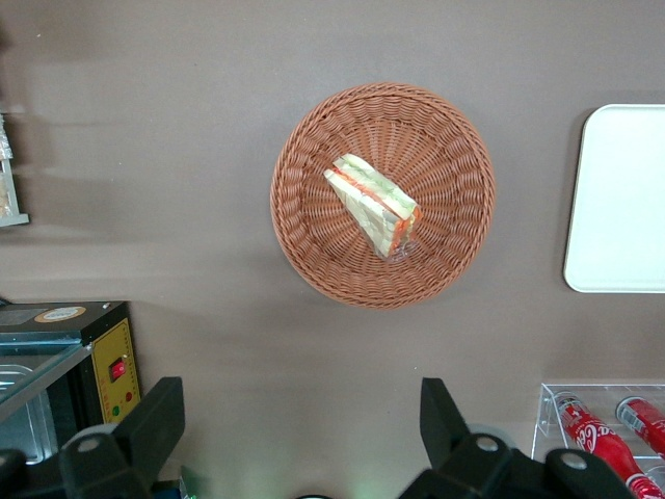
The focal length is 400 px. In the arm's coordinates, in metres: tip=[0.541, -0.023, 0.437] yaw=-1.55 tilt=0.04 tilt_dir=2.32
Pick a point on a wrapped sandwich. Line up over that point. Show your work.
Wrapped sandwich: at (372, 205)
Spot straight below the gripper: (333, 235)
Error right in the image ≈ 0.050 m
Error up in the image ≈ 0.049 m
Image right, in the arm's axes = (cos(yaw), sin(yaw)) = (cos(-1.55), sin(-1.55)) = (0.021, -1.000)
Image up, in the arm's axes = (-sin(yaw), cos(yaw)) = (1.000, 0.021)
Move = error right * image right + error up * image up = 0.050 * (0.021, -1.000) + 0.049 * (1.000, 0.021) = (0.050, -0.049) m
New position = tip + move = (0.541, -0.023) + (0.050, -0.049) = (0.591, -0.072) m
Length of the move = sqrt(0.050^2 + (-0.049)^2) = 0.070 m
Already lined up (within 0.02 m)? 0.070 >= 0.02, so no
